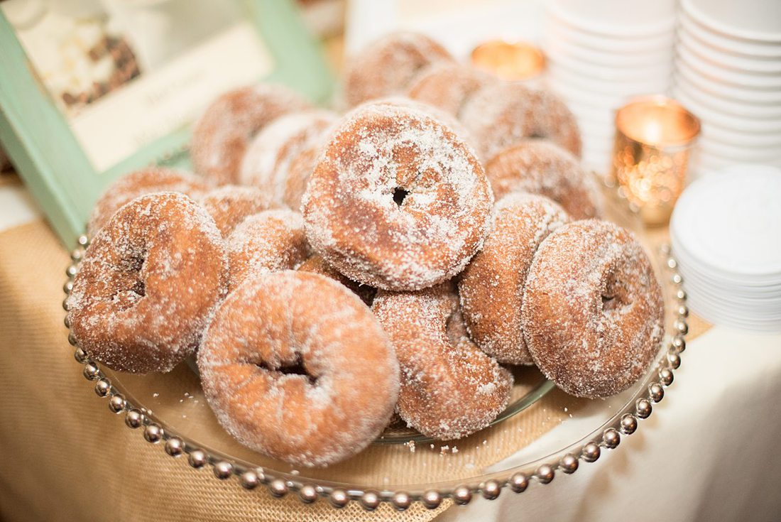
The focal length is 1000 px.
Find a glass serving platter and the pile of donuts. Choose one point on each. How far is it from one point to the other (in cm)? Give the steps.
Glass serving platter: at (407, 452), depth ~ 45.1 cm
Pile of donuts: at (371, 258), depth ~ 44.1 cm
Gap across the image ~ 8.9 cm
Depth gap = 45.1 - 44.1 = 1.0 cm
Straight-line distance = sqrt(gap across the image**2 + depth gap**2) = sqrt(8.9**2 + 1.0**2) = 9.0 cm
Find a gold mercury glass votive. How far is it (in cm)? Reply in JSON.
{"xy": [652, 155], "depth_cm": 58.4}
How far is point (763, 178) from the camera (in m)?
0.546
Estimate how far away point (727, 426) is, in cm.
50.1
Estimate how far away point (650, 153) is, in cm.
58.5
